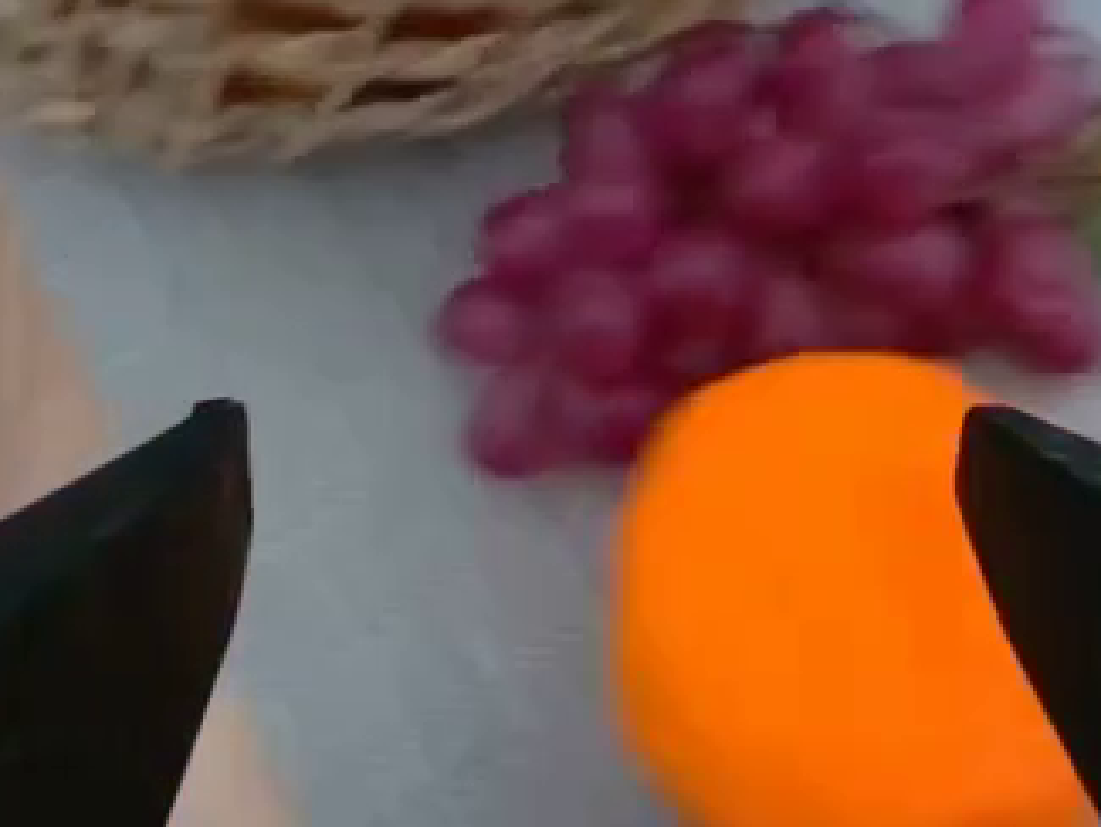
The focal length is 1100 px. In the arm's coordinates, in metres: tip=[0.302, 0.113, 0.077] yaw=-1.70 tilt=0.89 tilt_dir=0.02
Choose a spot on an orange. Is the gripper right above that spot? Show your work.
Orange: pixel (835, 723)
Spot straight below the gripper: (663, 552)
Gap right in the image ~ 0.019 m
Gap up in the image ~ -0.022 m
Image right, in the arm's axes = (cos(yaw), sin(yaw)) = (cos(-1.70), sin(-1.70)) = (-0.129, -0.992)
Image up, in the arm's axes = (-sin(yaw), cos(yaw)) = (0.992, -0.129)
Move = gap right * image right + gap up * image up = 0.019 * (-0.129, -0.992) + (-0.022) * (0.992, -0.129) = (-0.024, -0.016) m
Target = tip + move = (0.302, 0.113) + (-0.024, -0.016) = (0.278, 0.097) m
Distance to move = sqrt((-0.024)**2 + (-0.016)**2) = 0.029 m
Lined up (within 0.02 m)? 0.029 >= 0.02, so no
